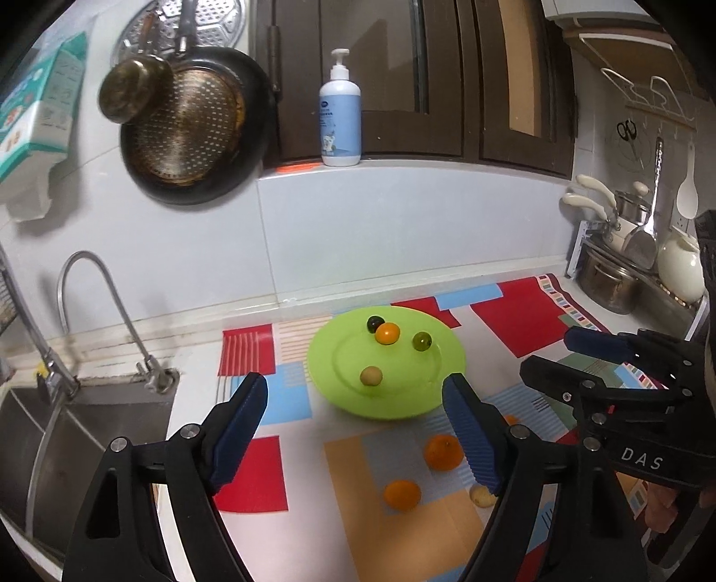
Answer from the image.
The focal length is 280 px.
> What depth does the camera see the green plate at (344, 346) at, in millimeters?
401
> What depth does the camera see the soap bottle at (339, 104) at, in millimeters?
302
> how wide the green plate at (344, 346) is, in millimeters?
214
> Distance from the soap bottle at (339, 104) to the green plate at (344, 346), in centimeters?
34.9
